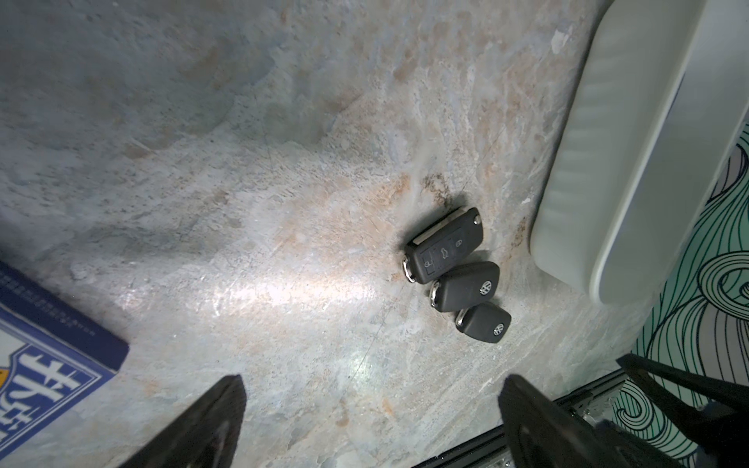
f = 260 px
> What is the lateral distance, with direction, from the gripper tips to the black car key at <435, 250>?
right 4.4 cm
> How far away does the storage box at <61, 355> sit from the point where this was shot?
10.0 cm
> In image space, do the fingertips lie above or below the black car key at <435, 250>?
below
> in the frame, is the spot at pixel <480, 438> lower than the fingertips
yes
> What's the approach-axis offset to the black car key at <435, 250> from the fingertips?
9.2 cm
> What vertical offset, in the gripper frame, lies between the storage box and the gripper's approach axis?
up 0.6 cm
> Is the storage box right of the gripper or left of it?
left
